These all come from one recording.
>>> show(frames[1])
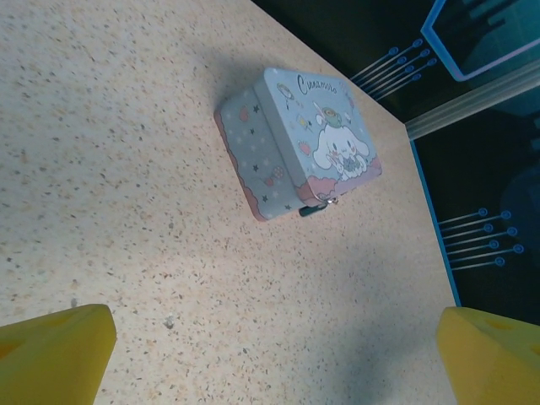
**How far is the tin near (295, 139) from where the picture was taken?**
282 mm

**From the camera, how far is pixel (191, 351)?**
235 mm

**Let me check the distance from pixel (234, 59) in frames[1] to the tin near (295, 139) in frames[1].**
169 mm

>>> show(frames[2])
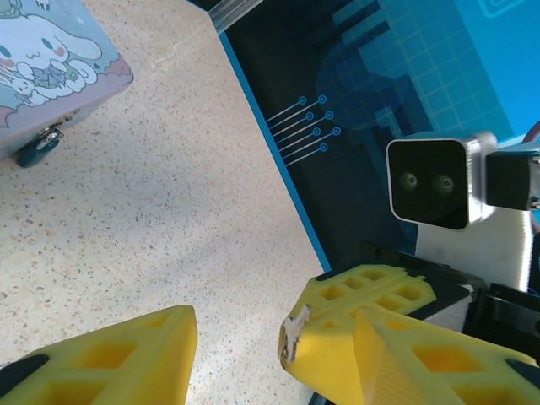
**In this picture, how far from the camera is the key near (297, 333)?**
108 mm

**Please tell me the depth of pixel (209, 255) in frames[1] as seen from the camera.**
274 mm

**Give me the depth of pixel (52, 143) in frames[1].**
212 mm

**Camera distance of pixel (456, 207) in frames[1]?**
766 mm

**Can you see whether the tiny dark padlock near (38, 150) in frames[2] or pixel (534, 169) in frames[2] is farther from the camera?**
the tiny dark padlock near (38, 150) in frames[2]

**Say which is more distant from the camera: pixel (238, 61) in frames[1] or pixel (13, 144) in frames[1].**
pixel (238, 61) in frames[1]

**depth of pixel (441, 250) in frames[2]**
165 mm

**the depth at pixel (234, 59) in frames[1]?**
387 mm

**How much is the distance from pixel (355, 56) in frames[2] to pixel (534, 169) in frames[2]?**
594 mm

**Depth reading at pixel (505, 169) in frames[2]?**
132 mm

